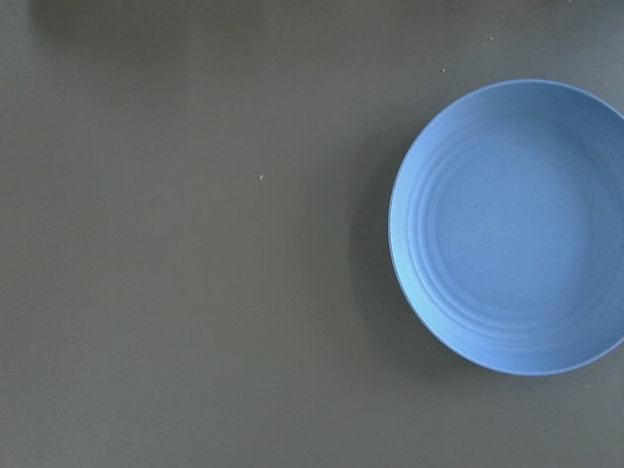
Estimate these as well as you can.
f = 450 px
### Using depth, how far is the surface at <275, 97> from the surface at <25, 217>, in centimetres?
approximately 21.2 centimetres

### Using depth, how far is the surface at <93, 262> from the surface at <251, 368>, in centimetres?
approximately 14.6 centimetres

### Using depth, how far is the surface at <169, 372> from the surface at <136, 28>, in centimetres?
approximately 26.8 centimetres

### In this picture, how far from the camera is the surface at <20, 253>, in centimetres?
approximately 34.3 centimetres

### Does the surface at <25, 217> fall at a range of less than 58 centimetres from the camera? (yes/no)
yes

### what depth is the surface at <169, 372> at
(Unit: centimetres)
approximately 35.0 centimetres

